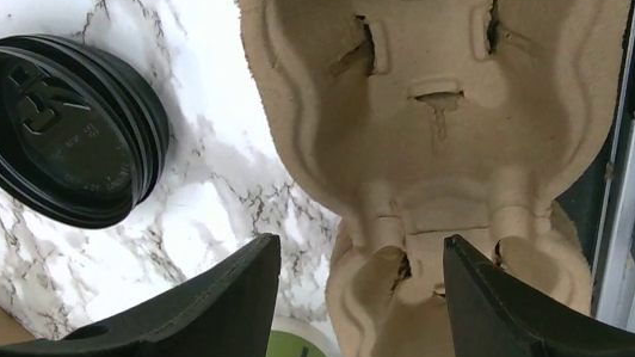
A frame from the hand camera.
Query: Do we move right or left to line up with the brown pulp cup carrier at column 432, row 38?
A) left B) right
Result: B
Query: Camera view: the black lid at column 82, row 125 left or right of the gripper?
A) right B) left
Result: B
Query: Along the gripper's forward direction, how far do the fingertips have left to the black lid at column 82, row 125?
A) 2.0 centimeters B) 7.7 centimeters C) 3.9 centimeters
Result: B
